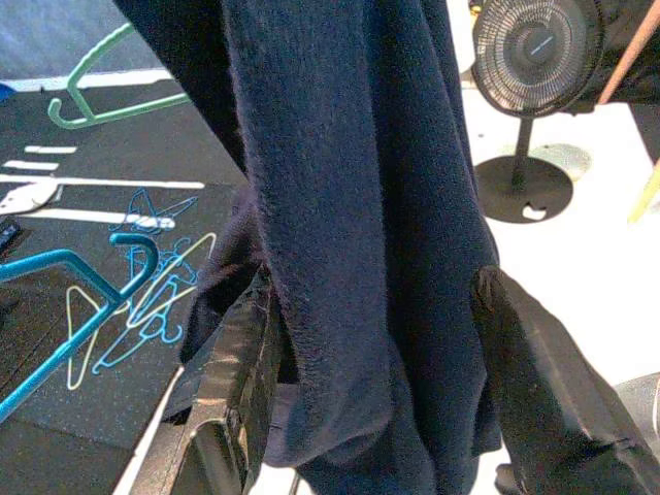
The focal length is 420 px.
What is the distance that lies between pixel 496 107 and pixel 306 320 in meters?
1.202

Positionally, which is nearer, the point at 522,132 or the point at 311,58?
the point at 311,58

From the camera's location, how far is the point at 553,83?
3.258 ft

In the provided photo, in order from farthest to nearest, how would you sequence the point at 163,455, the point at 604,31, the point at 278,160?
the point at 604,31 > the point at 278,160 > the point at 163,455

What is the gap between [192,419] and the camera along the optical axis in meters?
0.062

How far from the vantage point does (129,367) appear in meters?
1.038

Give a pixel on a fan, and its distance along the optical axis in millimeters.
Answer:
[536,53], 989 millimeters

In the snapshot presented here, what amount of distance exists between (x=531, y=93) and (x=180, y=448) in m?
1.164

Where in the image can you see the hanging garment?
(361, 206)

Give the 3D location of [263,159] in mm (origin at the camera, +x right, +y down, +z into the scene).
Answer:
(-13, -17, 80)

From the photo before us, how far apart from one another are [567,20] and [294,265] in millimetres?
1147

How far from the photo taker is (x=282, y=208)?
0.255ft

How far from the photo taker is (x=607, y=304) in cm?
93.7

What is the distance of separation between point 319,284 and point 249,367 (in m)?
0.022

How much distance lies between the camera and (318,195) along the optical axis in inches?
3.13

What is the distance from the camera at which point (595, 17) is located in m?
0.927

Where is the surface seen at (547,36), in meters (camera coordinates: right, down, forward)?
(0.498, -0.493, 0.978)

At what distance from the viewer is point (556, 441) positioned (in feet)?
0.216

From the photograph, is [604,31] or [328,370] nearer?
[328,370]
